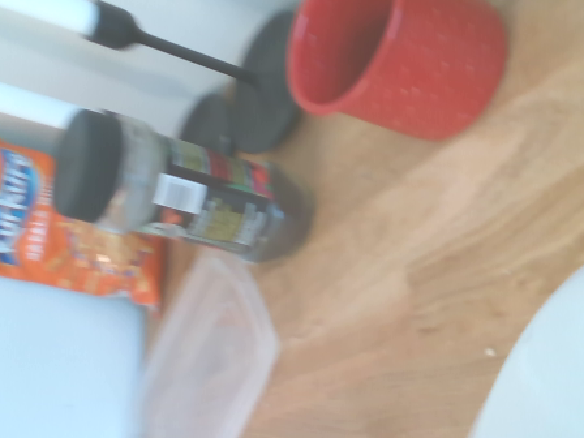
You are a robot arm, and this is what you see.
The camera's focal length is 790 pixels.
What's the minimum gripper opening that fits around the spice jar?

57 mm

How distant is the orange snack bag located at (30, 237) from the red cup located at (403, 35)?

419 mm

length the spice jar please

165 mm

